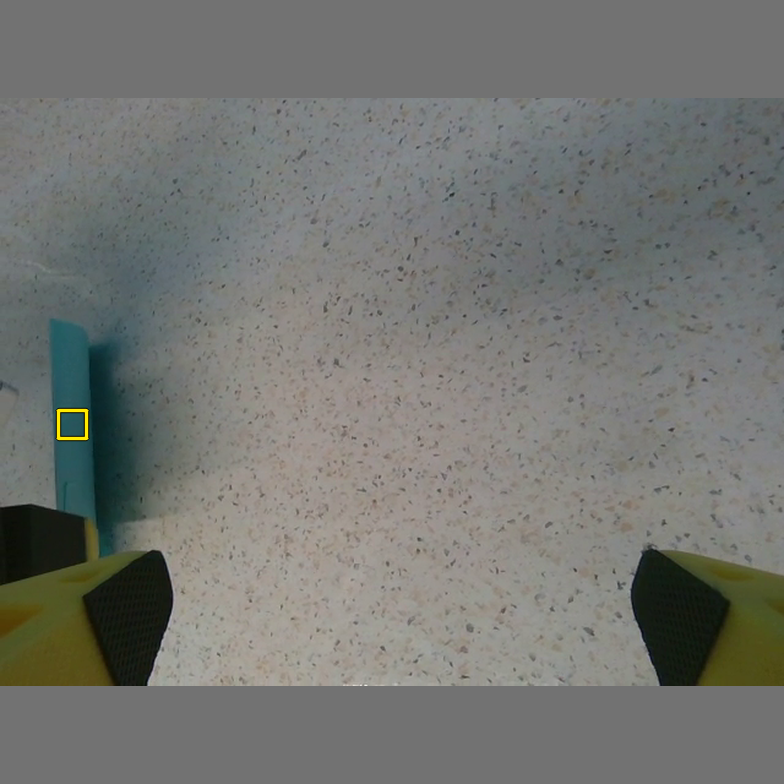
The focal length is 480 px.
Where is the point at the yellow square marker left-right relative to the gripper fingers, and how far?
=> 0.206 m to the left.
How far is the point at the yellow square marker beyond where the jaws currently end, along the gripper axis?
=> 0.194 m.
